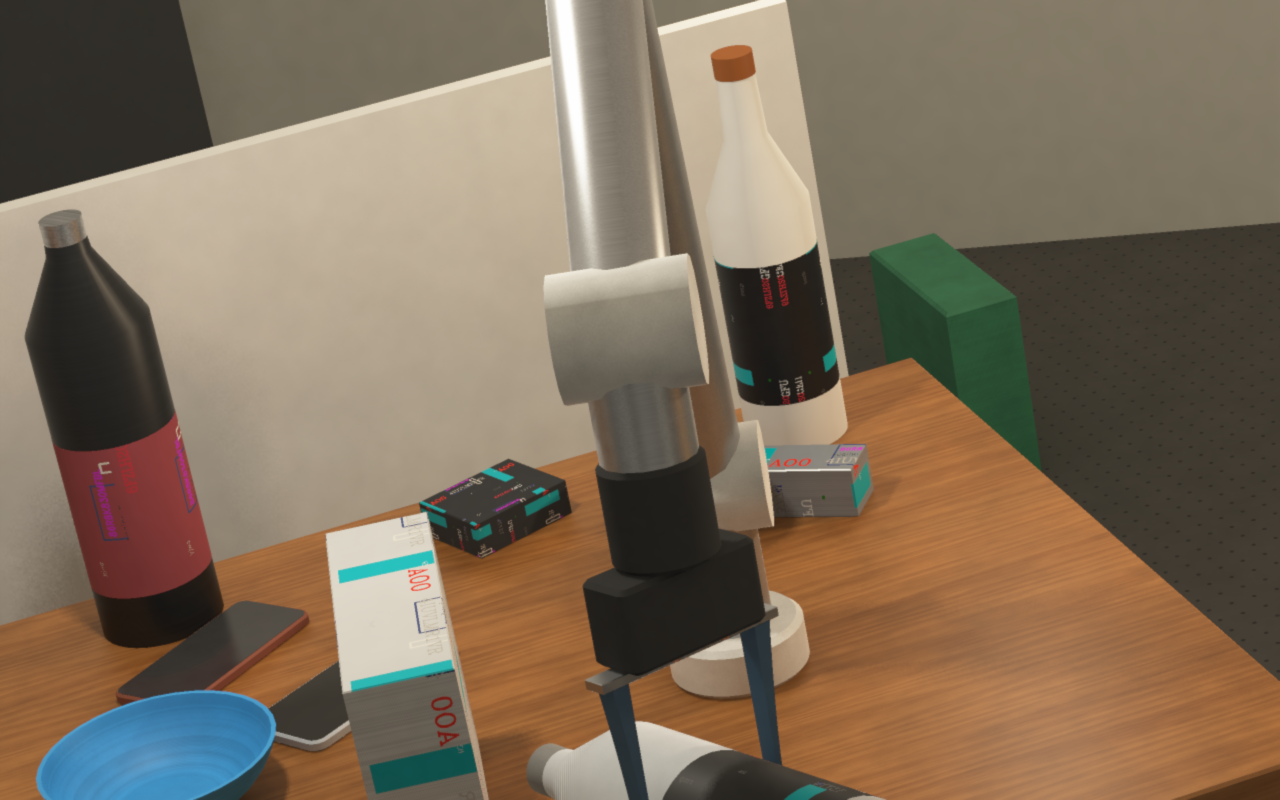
Depth estimate for the bottle at 770,272, please. Answer in m. Tell me briefly.
Answer: Close to 2.52 metres.
I want to know how far the phone at 217,651 is from the camera. Answer in m. Tell me briefly.
Answer: It's about 2.42 metres away.
how far is the phone at 217,651 from point 625,395 in real life
Answer in m. Tell me briefly.
Answer: Best guess: 0.70 metres.
Would you say the box at 402,664 lies more than 3 metres from where the camera is? Reply YES or NO.
Answer: NO.
Range to point 546,773 (m)? Tell me briefly.
Answer: Looks like 2.01 metres.
Which has the larger depth value, point 625,395 or point 726,422? Tell me briefly.
Answer: That's point 726,422.
please estimate depth for point 350,673
Answer in m. Tell me briefly.
Answer: Somewhere near 2.01 metres.
